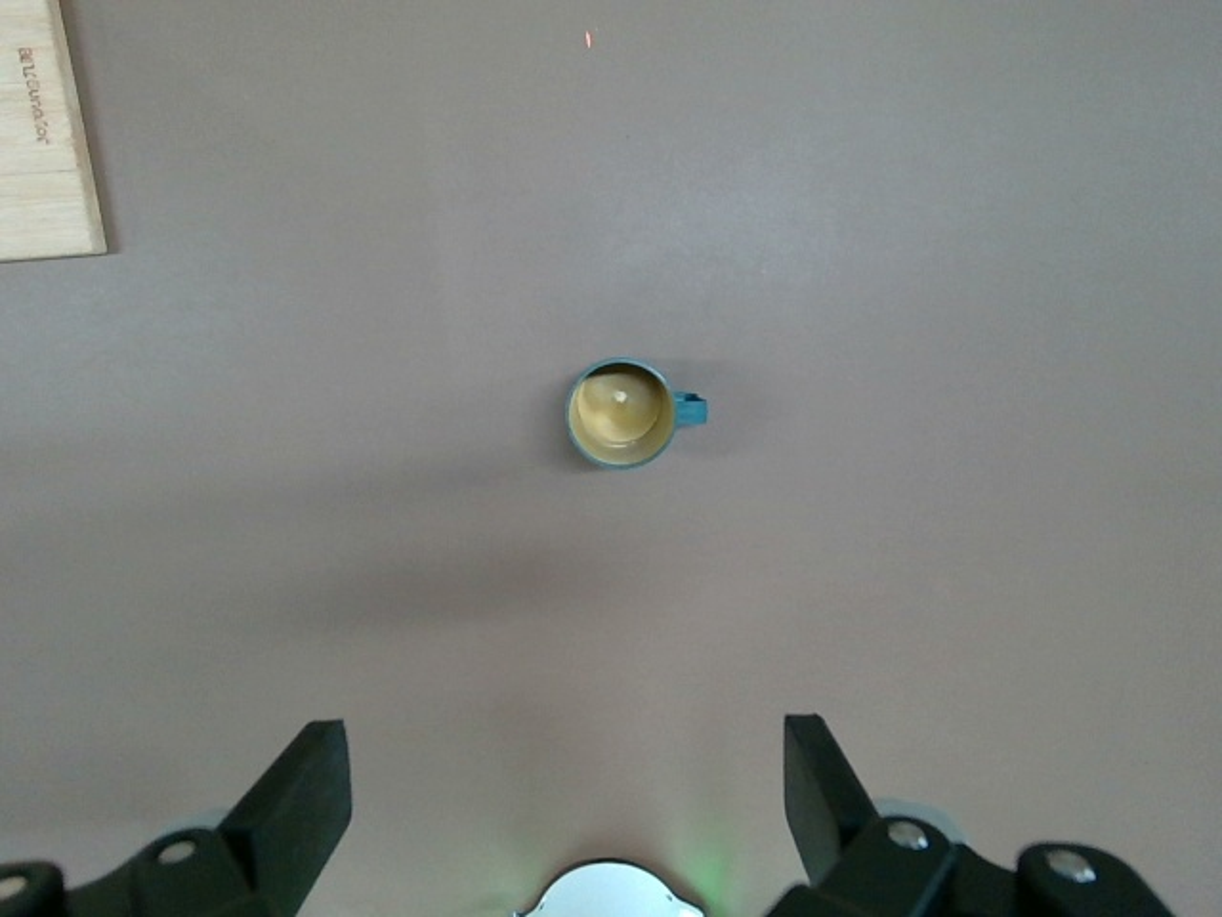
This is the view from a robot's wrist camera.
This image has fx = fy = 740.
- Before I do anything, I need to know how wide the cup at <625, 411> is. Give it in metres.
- 0.092 m.
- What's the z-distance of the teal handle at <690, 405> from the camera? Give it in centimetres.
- 61.0 cm.
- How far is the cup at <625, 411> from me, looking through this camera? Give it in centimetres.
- 63.0 cm.
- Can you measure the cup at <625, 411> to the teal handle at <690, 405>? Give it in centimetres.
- 5.7 cm.
